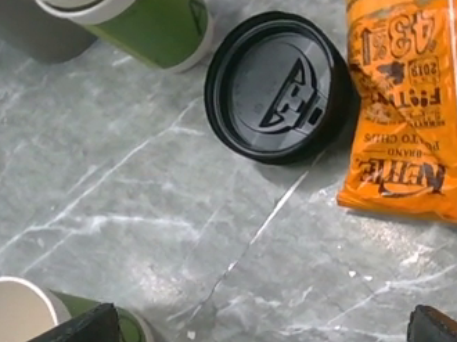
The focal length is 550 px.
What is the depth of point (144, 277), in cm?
40.3
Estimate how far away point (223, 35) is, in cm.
41.0
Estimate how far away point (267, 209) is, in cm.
37.7
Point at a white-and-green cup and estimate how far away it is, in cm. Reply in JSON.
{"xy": [6, 312], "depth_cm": 32.1}
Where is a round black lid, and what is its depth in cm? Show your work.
Location: (280, 93)
Edge pixels: (246, 21), (305, 158)
Apparent size = √((305 − 246)² + (158 − 21)²) = 149 px
True size ≈ 9.8 cm
Depth = focal length × true size / apparent size = 550 × 9.8 / 149 = 36.2 cm
